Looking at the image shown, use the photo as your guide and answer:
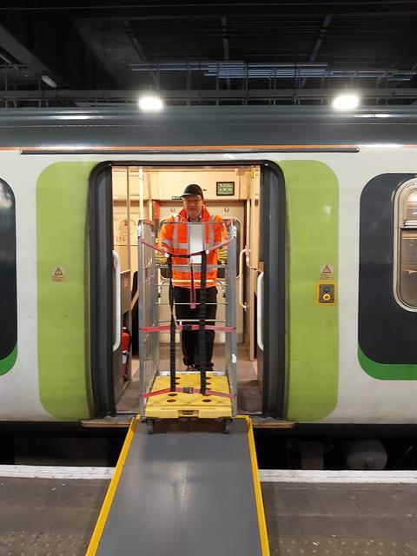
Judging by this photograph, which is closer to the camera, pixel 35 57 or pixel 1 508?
pixel 1 508

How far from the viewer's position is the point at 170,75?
21.9ft

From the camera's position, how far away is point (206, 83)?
6988 millimetres

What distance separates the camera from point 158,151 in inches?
125

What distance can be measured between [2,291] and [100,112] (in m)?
1.53

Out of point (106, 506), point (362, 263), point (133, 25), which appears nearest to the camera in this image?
point (106, 506)

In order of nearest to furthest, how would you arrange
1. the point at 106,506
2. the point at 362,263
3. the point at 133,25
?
the point at 106,506
the point at 362,263
the point at 133,25

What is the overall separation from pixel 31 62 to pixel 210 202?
2830mm

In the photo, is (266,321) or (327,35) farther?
(327,35)

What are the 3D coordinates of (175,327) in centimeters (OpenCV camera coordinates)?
(-22, 33, 287)

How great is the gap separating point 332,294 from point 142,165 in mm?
1687

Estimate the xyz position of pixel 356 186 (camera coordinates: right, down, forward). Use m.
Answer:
(1.08, -0.67, 3.12)

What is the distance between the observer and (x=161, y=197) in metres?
5.92

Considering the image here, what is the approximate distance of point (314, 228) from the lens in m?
3.14

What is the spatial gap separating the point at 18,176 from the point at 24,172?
5 centimetres

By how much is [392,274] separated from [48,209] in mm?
2556

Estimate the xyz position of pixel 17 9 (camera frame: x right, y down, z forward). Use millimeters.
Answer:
(-1952, -2752, 4398)

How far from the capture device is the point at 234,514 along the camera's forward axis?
2270 mm

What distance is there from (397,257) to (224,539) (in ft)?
7.13

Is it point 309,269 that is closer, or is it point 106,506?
point 106,506

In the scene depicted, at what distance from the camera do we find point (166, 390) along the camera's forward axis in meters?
2.88

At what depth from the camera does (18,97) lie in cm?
552

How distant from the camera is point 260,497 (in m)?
2.36
